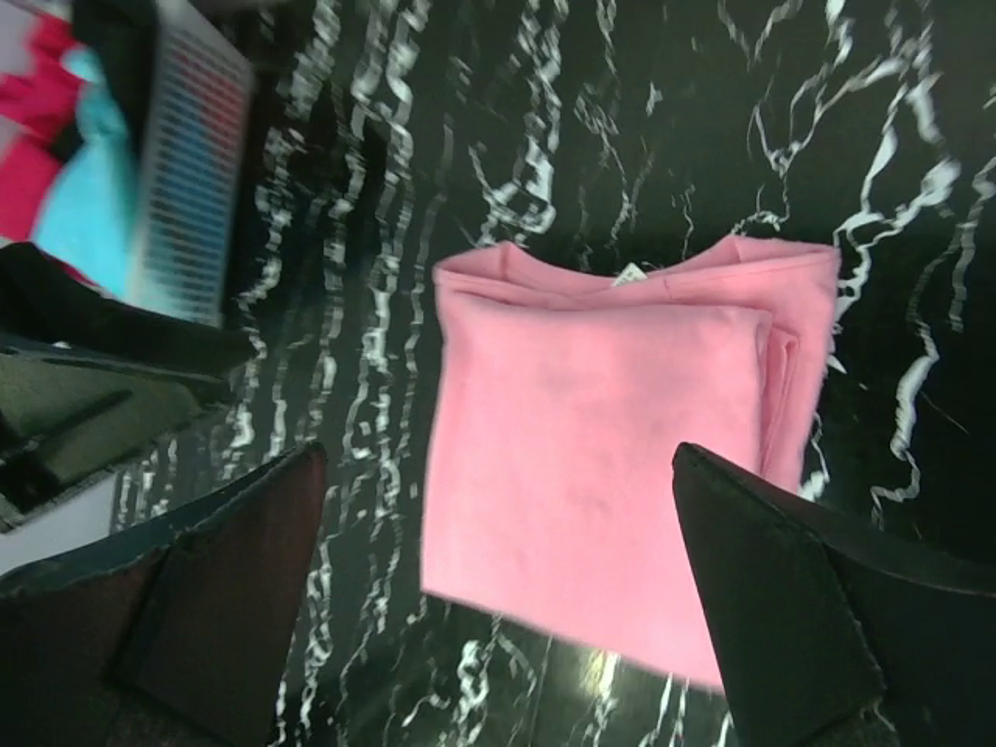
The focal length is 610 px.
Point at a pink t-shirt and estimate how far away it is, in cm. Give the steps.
Location: (579, 377)
Edge pixels: (600, 646), (635, 282)
Span in the image = √((635 - 600)² + (646 - 282)²) = 366 px
Physical span ≈ 20.3 cm
Distance from the camera = focal length × physical span / span in the image = 610 × 20.3 / 366 = 33.8 cm
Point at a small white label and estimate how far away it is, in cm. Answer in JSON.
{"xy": [631, 273], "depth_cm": 36.0}
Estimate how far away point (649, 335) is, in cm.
32.6
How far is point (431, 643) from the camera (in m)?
0.439
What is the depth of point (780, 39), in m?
0.325
